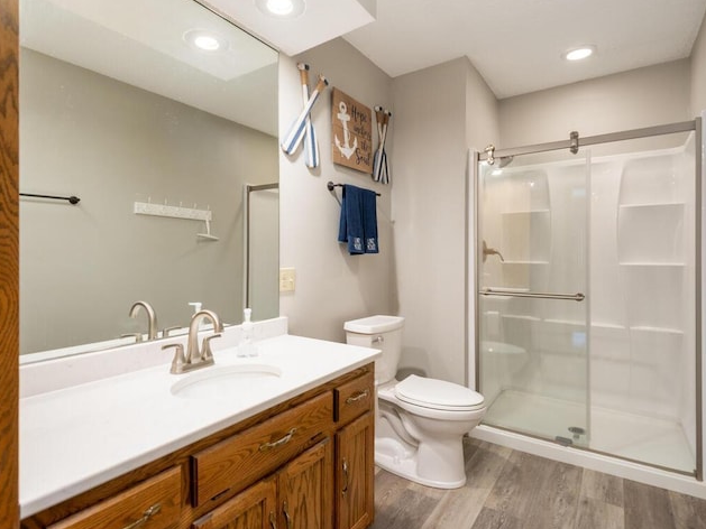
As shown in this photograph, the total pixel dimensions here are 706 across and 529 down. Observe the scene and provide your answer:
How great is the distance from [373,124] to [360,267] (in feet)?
3.20

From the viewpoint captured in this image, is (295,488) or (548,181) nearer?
(295,488)

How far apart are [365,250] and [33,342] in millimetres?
1596

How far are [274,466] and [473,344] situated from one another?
1.78m

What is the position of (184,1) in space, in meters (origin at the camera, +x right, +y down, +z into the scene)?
(-0.66, -1.04, 1.50)

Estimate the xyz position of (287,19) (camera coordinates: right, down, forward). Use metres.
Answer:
(-0.27, -1.03, 1.60)

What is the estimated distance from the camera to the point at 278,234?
1898 mm

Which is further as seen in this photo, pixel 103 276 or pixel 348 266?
pixel 348 266

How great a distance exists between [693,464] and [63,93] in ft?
10.4

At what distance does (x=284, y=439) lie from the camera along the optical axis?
1.11 meters

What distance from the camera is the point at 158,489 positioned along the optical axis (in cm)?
80

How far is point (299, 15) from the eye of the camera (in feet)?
5.17

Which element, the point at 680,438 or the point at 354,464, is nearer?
the point at 354,464

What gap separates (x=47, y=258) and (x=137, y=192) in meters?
0.35

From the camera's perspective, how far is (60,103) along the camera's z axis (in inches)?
45.8

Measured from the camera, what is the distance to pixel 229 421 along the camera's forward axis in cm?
95

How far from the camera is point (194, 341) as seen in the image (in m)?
1.34

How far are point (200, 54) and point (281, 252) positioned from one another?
92 centimetres

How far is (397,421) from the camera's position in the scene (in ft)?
7.08

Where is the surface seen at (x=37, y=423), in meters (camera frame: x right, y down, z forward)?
(-0.74, 0.37, 0.90)

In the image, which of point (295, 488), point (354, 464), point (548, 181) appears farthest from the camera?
point (548, 181)

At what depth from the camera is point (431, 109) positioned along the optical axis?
2.65 metres

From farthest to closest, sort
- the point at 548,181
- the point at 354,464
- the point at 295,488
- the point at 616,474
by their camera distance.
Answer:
the point at 548,181
the point at 616,474
the point at 354,464
the point at 295,488
